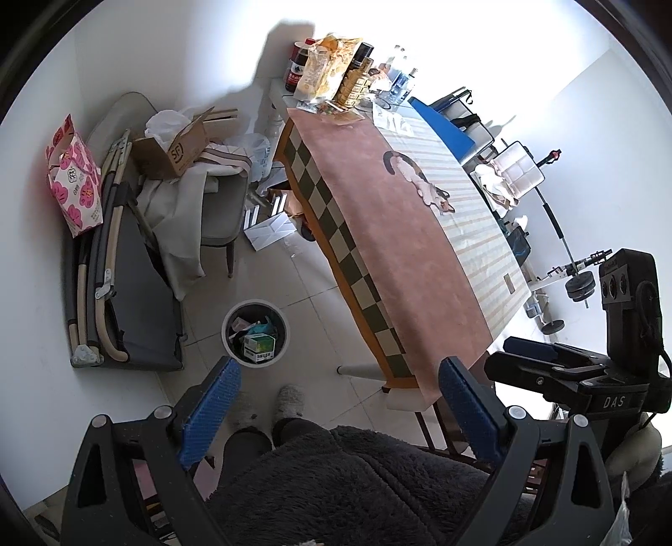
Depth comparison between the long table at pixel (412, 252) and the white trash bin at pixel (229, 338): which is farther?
white trash bin
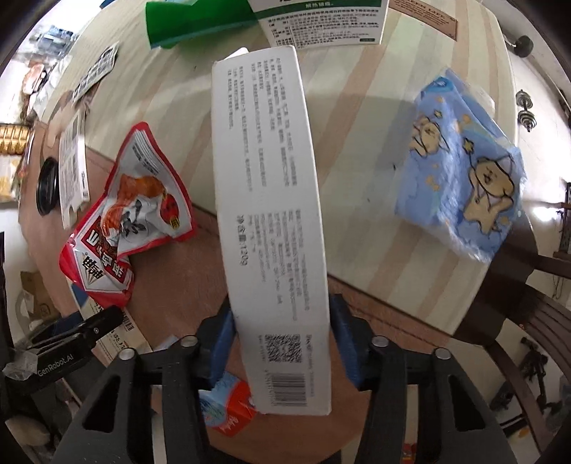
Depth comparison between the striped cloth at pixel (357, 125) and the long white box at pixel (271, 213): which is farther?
striped cloth
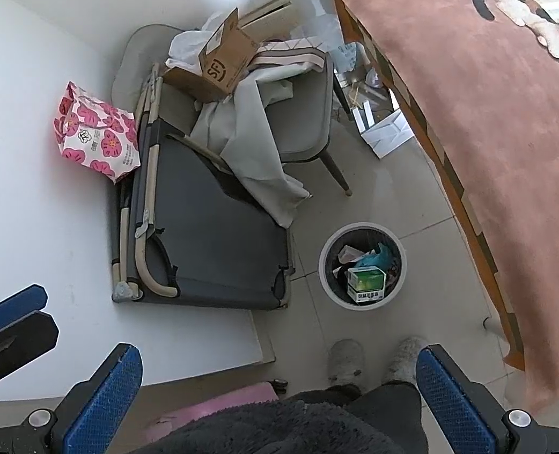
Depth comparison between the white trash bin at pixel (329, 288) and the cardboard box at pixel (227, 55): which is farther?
white trash bin
